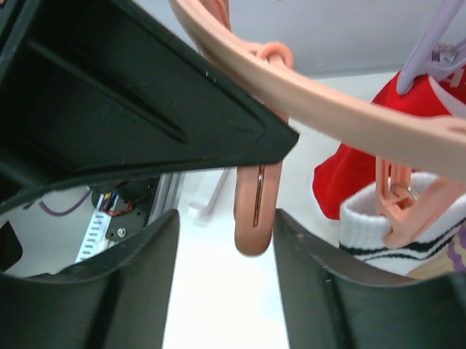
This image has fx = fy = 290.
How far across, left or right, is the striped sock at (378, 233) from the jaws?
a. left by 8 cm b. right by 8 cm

b. right by 8 cm

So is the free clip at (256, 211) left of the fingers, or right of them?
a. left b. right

b. right

